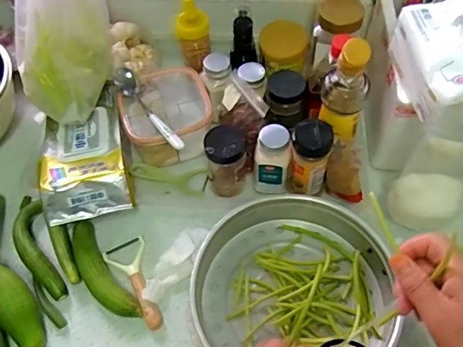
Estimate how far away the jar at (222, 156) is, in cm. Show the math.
Edge pixels: (221, 124), (233, 196)
Real size ≈ 10.8 cm
Size in the image = √((233 - 221)² + (196 - 124)²) = 73 px
Focal length ≈ 450 px
Distance from the camera = focal length · real size / size in the image = 450 · 10.8 / 73 = 66.6 cm
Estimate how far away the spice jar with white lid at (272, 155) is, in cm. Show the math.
Edge pixels: (274, 124), (270, 194)
Real size ≈ 10.3 cm
Size in the image = √((274 - 270)² + (194 - 124)²) = 70 px
Distance from the camera = focal length · real size / size in the image = 450 · 10.3 / 70 = 66.2 cm
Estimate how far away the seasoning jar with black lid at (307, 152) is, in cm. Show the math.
Edge pixels: (316, 118), (305, 194)
Real size ≈ 11.0 cm
Size in the image = √((316 - 305)² + (194 - 118)²) = 77 px
Distance from the camera = focal length · real size / size in the image = 450 · 11.0 / 77 = 64.3 cm
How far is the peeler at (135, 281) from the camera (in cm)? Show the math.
Edge pixels: (119, 244), (160, 327)
Real size ≈ 12.7 cm
Size in the image = √((160 - 119)² + (327 - 244)²) = 93 px
Distance from the camera = focal length · real size / size in the image = 450 · 12.7 / 93 = 61.5 cm
